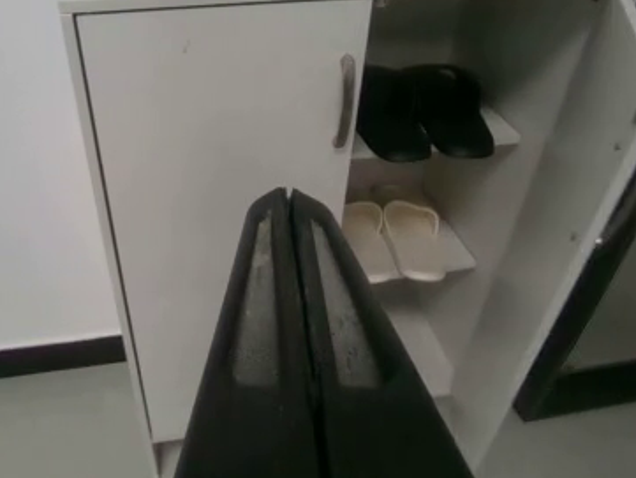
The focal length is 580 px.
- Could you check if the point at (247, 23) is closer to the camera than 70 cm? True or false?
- true
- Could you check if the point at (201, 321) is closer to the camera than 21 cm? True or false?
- false
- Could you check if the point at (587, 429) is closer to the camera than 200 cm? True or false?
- true
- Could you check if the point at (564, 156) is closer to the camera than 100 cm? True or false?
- true
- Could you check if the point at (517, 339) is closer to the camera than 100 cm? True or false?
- true
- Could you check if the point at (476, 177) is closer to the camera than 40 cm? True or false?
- false
